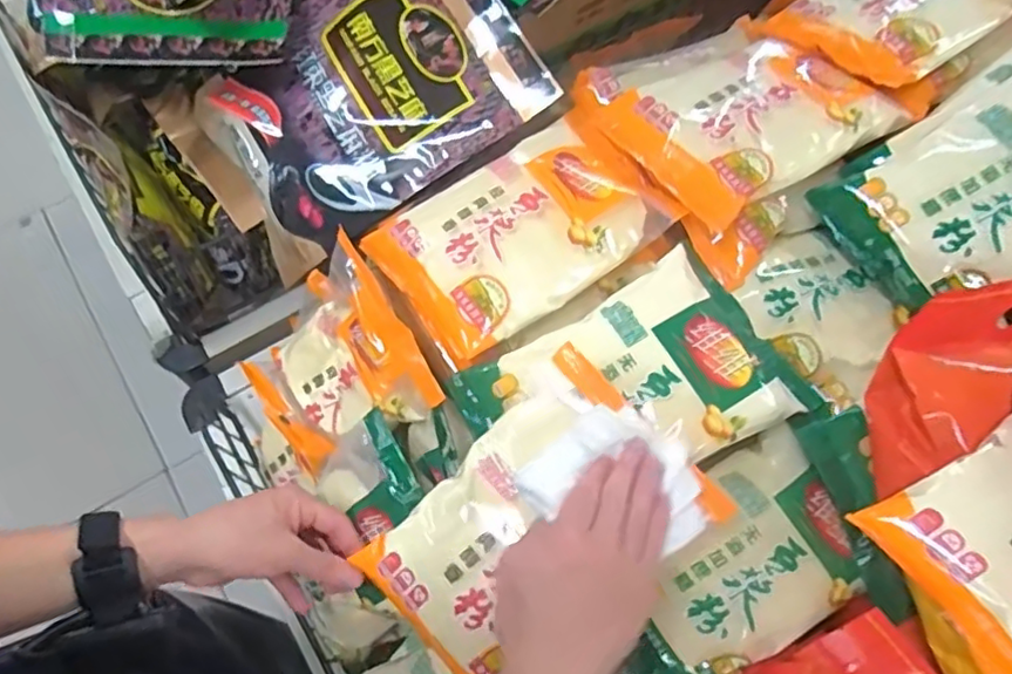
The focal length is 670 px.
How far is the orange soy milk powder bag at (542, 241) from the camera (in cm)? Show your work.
Opposite edges: (409, 304), (633, 162)
Real size ≈ 22.6 cm
Size in the image = sqrt((633 - 409)^2 + (304 - 162)^2) = 265 px
Distance = focal length * real size / size in the image = 670 * 22.6 / 265 = 57.1 cm
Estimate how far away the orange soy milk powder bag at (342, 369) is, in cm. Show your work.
Opposite edges: (337, 235), (444, 401)
Real size ≈ 17.7 cm
Size in the image = sqrt((444 - 337)^2 + (401 - 235)^2) = 197 px
Distance = focal length * real size / size in the image = 670 * 17.7 / 197 = 60.2 cm
